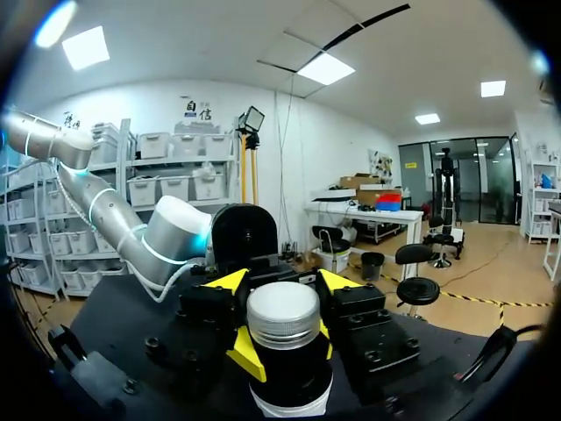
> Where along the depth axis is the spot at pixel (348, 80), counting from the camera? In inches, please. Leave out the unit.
80.0
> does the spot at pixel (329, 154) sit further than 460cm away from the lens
No.
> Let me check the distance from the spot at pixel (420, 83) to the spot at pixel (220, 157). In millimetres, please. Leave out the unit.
2902
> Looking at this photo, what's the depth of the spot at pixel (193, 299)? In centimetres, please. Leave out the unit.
7.2
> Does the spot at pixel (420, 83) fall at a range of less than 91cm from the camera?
No.
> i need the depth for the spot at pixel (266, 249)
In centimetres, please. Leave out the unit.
18.6
